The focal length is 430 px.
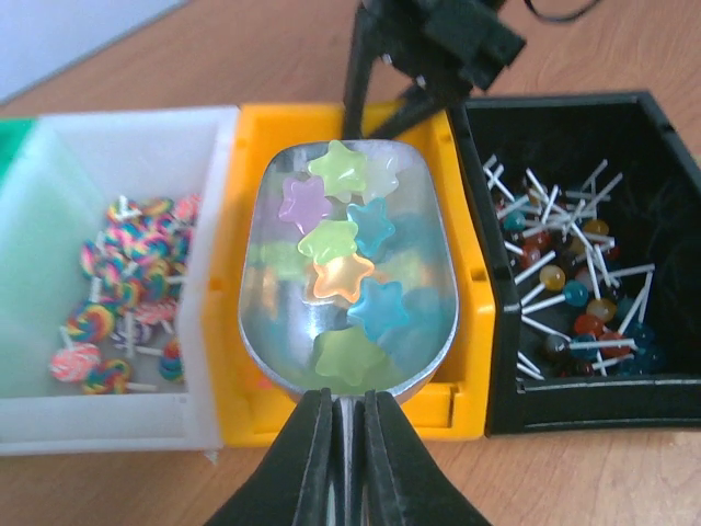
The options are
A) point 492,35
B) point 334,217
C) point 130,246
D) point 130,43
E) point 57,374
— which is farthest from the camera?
point 130,43

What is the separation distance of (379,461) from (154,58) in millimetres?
471

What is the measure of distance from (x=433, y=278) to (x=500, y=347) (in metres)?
0.067

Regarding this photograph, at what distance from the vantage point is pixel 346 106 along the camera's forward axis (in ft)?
0.749

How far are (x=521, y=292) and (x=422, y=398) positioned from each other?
0.114 m

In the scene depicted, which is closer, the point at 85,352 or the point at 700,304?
the point at 700,304

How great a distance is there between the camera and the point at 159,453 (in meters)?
0.220

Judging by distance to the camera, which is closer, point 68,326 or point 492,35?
point 492,35

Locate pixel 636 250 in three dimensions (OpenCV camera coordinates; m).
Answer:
(0.172, -0.009, 0.251)

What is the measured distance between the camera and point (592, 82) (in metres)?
0.375

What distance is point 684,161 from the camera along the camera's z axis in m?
0.217

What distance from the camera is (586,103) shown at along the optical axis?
9.74 inches

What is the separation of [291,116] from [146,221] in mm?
125

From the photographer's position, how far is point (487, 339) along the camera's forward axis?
0.170 m

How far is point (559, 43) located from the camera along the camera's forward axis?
1.346 ft

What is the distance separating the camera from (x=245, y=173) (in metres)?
0.219

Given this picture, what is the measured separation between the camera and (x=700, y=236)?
0.680 feet

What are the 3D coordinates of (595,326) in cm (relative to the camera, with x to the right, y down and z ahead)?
(13.8, 3.3, 23.5)

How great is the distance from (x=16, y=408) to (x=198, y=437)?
85 mm

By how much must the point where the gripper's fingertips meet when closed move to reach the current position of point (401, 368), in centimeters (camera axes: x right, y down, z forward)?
(1.3, -0.9, 1.2)

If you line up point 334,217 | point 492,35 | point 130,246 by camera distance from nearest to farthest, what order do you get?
point 334,217
point 492,35
point 130,246

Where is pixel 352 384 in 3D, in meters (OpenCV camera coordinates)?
(0.001, 0.029, 0.105)

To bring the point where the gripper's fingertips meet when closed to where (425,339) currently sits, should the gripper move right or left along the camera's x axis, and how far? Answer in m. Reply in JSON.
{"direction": "right", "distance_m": 0.020}

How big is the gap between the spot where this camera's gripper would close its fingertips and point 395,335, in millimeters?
27

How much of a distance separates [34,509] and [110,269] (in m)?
0.132

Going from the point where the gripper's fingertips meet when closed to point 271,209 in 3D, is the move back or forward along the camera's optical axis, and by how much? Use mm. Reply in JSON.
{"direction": "forward", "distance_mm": 45}

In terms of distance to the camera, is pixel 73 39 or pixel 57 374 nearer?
pixel 57 374
